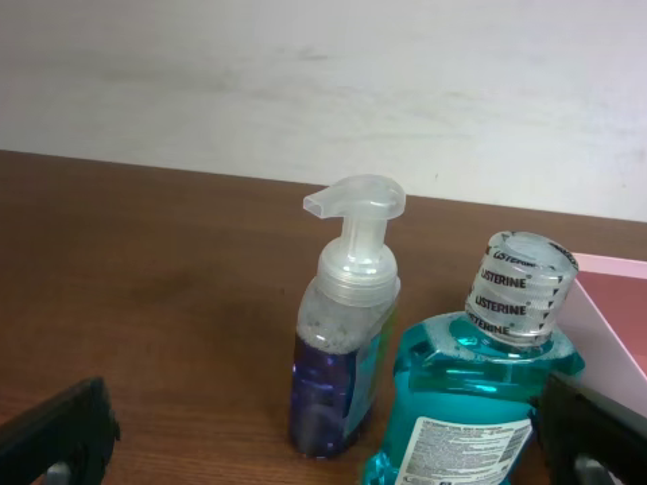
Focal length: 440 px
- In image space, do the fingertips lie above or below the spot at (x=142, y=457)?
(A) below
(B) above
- B
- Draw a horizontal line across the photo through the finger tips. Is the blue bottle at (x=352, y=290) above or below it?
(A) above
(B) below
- A
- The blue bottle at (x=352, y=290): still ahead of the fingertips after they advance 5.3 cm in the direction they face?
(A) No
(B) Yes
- B
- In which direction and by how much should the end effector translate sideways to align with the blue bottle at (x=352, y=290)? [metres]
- 0.012 m to the right
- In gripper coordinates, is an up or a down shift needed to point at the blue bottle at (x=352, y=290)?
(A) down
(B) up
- A
